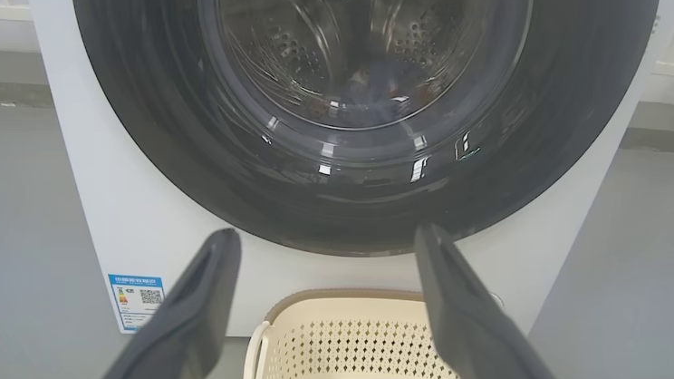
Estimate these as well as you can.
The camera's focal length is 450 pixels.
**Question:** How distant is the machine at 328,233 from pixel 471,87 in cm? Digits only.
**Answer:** 21.0

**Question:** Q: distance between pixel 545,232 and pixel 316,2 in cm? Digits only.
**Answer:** 38.2

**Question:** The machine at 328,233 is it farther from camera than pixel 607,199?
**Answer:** no

